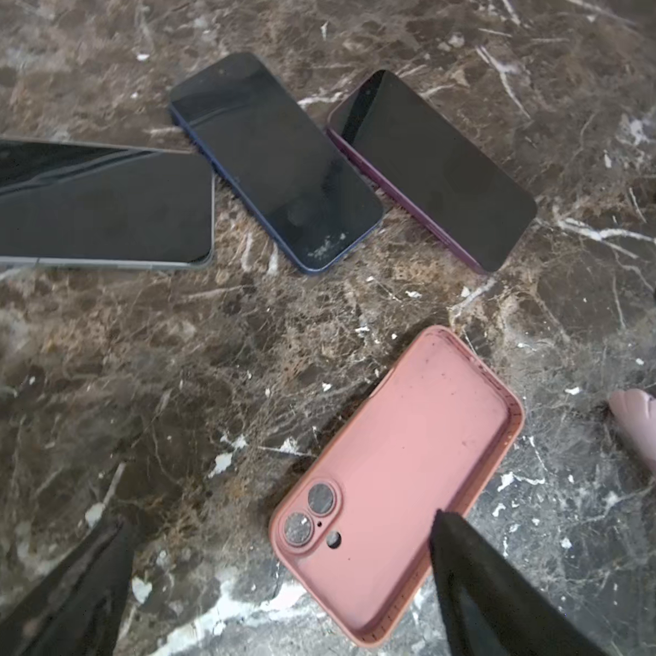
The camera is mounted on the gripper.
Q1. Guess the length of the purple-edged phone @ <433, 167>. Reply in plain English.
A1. It measures roughly 6 inches.

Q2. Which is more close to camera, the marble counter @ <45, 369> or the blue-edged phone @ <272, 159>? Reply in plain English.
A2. That's the marble counter.

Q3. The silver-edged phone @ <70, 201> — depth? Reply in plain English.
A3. Estimated at 8 inches.

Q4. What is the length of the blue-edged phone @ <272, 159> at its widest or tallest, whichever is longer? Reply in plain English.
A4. Around 6 inches, longest side.

